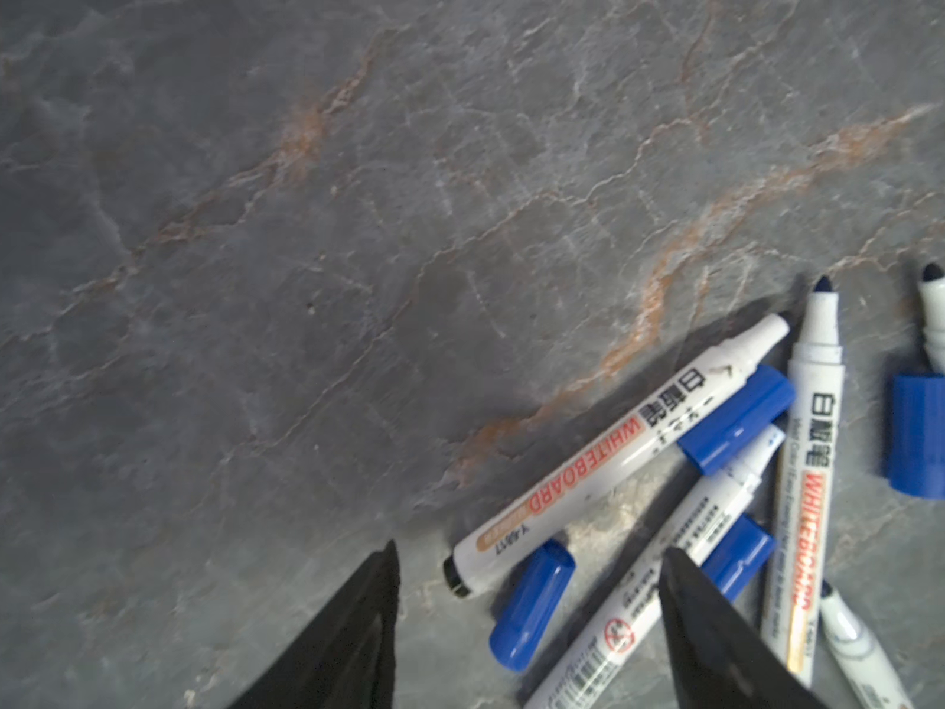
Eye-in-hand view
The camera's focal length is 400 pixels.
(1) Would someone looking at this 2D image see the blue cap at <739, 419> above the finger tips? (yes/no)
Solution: Yes
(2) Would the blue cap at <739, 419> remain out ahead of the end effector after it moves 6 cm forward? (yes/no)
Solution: No
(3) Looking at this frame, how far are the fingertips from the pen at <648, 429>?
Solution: 5.2 cm
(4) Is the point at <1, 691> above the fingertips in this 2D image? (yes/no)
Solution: No
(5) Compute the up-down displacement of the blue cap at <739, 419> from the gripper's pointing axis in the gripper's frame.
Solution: Up by 1.8 cm
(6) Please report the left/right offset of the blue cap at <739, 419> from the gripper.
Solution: Right by 6.5 cm
